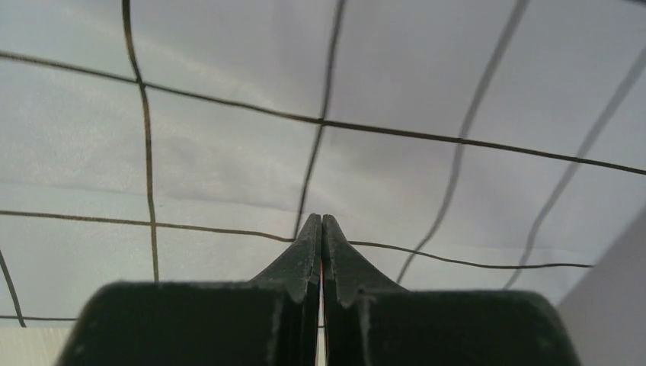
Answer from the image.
Pixel (285, 268) and pixel (340, 108) differ in depth, and the closer of them is pixel (285, 268).
The distance from pixel (285, 268) to pixel (4, 187) is seventeen centimetres.
Pixel (36, 67) is at a depth of fourteen centimetres.
In camera coordinates, pixel (4, 187) has a depth of seventeen centimetres.
